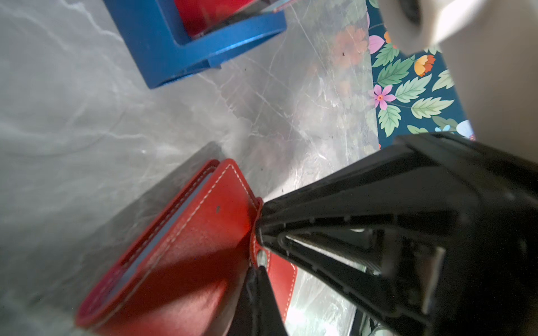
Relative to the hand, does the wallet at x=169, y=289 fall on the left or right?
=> left
